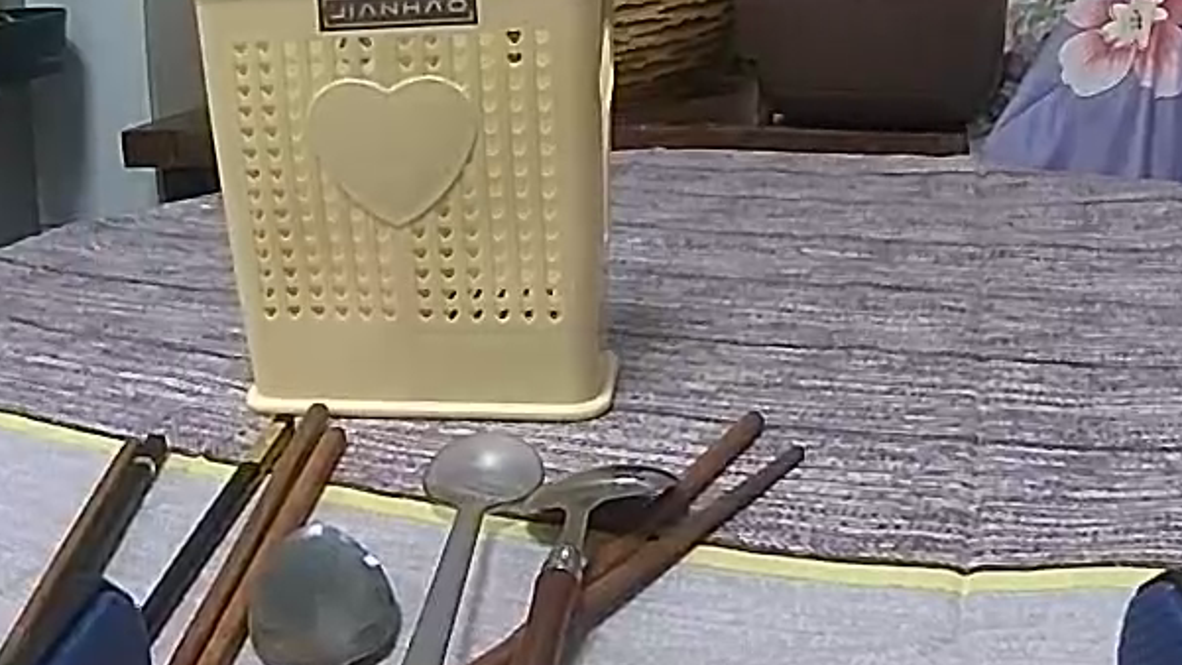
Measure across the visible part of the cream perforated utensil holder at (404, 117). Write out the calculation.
Physical size ≈ 13.2 cm
Edge pixels: (224, 199), (603, 186)
Apparent size = √((603 - 224)² + (199 - 186)²) = 379 px
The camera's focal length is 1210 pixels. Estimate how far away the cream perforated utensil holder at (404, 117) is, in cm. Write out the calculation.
Depth = focal length × physical size / apparent size = 1210 × 13.2 / 379 = 42.1 cm
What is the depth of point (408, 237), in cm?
40.3
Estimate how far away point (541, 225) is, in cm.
39.9
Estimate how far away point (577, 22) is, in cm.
37.9
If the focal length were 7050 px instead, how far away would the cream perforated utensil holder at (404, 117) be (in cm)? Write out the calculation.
Depth = focal length × physical size / apparent size = 7050 × 13.2 / 379 = 245.5 cm
